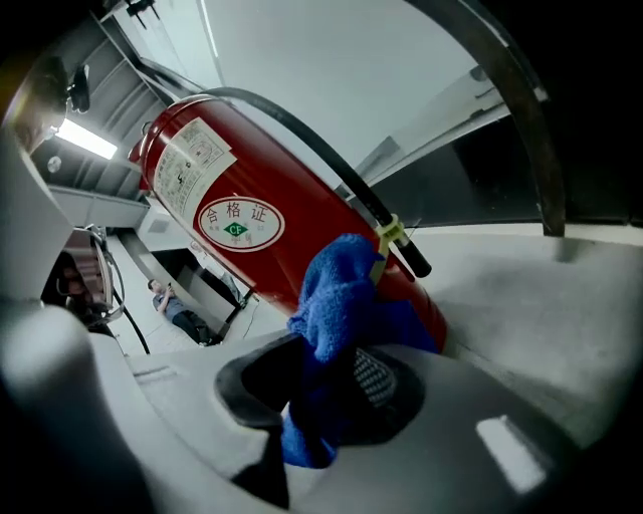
**Question:** From the camera's point of view, is the red cylindrical metal fire extinguisher at <251, 215> more than 6 cm away? Answer yes or no.
**Answer:** Yes

**Question:** quick q: the fluffy blue microfibre cloth at <342, 301> under 20 cm from the cam? Answer yes or no.
**Answer:** Yes

**Question:** Find the distance between pixel <444, 329> and the camera.
**Answer:** Close to 14.7 cm.

**Question:** Estimate how far from the lens pixel <346, 321> is.
**Answer:** About 8.2 cm from the camera.

**Question:** I want to know how far pixel <412, 175> is from the camera.
**Answer:** Close to 24.4 cm.

